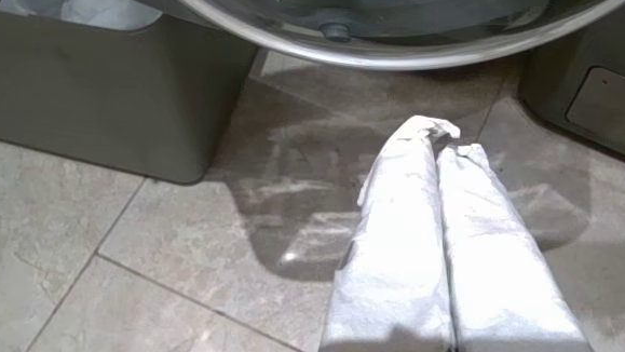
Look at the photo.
Between the surface at <299, 172> and the grey bin located at <2, 68>, the one lying at greater depth is the surface at <299, 172>.
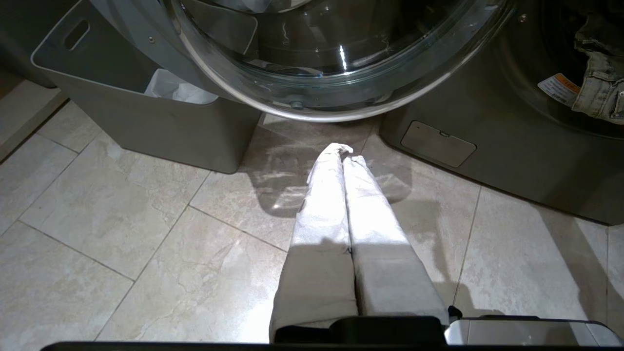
Between the surface at <471, 96> and the denim located at <597, 83>, the one lying at greater depth is the surface at <471, 96>.
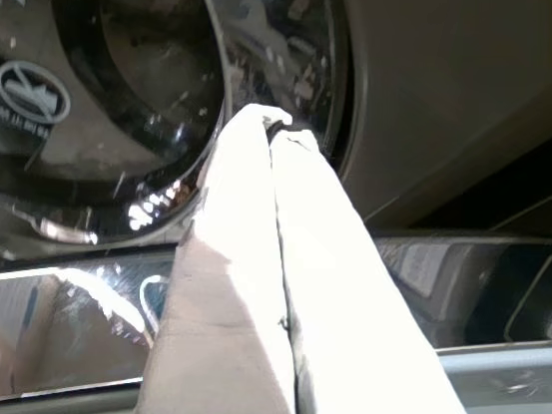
Between the surface at <15, 246> and the surface at <310, 68>, the one lying at greater depth is the surface at <15, 246>.
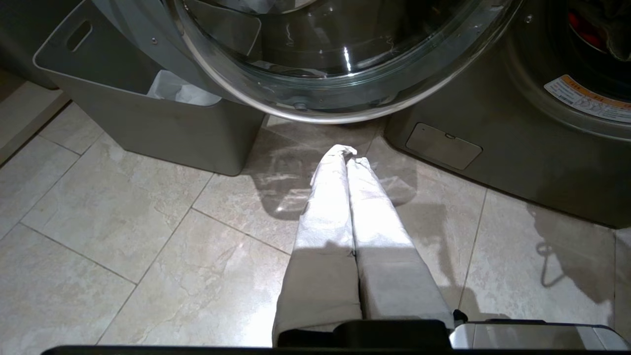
Between the plain grey bin located at <147, 124> and the surface at <486, 250>, the one lying at greater depth is the surface at <486, 250>.
